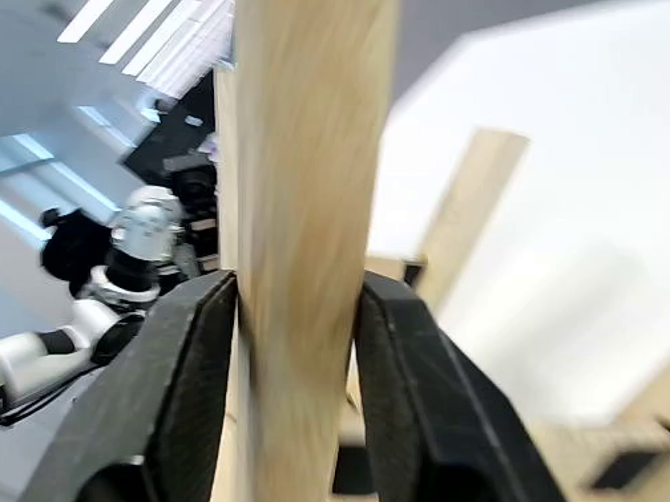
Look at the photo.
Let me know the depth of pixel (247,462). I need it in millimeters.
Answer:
It's 97 millimeters away.
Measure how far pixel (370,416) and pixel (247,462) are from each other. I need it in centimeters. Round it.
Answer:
roughly 4 centimeters
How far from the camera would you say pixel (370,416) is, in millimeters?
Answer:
Roughly 77 millimeters.
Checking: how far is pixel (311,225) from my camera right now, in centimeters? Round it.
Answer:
Around 8 centimeters.
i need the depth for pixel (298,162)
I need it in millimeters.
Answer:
About 75 millimeters from the camera.
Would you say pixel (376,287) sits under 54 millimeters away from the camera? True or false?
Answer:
false
